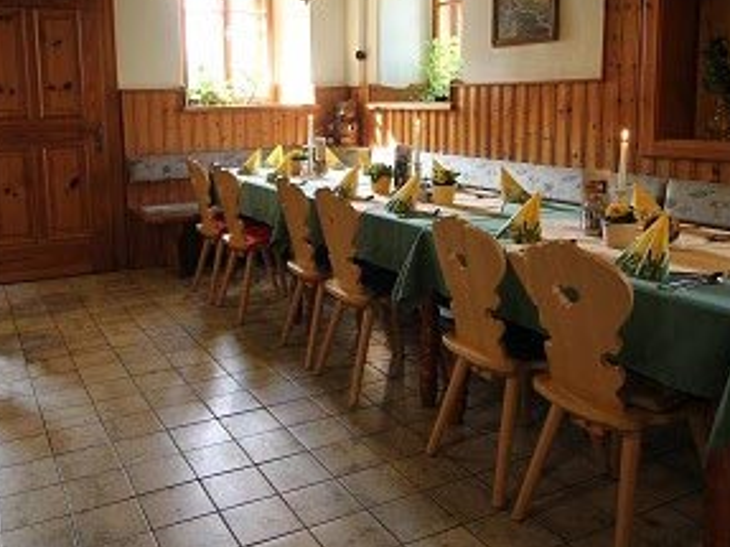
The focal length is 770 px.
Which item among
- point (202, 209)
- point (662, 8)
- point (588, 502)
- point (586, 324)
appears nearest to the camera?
point (586, 324)

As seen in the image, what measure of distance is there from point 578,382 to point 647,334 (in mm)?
233

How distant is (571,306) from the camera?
2188mm

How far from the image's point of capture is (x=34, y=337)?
4264 millimetres

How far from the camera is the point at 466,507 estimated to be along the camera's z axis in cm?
259

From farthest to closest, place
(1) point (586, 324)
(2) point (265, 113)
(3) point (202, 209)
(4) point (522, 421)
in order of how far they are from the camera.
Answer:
1. (2) point (265, 113)
2. (3) point (202, 209)
3. (4) point (522, 421)
4. (1) point (586, 324)

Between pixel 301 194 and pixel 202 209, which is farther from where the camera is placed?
pixel 202 209

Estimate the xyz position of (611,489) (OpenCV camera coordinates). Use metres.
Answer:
(0.81, 0.71, 2.72)

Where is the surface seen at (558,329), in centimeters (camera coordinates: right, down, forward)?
(54, 15, 227)

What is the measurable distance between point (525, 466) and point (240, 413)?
1171 mm

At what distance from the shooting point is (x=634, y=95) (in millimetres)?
4316

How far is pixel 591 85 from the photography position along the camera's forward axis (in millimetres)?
4552

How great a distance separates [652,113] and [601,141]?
367 millimetres

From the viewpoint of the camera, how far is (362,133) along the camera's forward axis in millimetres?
6571

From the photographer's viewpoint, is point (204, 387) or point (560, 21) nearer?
point (204, 387)

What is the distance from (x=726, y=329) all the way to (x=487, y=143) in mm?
3474

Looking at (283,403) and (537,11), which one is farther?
(537,11)

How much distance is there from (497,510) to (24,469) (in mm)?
1676

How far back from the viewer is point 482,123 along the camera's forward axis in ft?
17.6

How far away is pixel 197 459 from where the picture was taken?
288 cm

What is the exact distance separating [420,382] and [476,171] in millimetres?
2402

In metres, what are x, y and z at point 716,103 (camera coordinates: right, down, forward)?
(1.84, -0.91, 4.18)

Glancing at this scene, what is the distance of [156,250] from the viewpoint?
19.6 ft
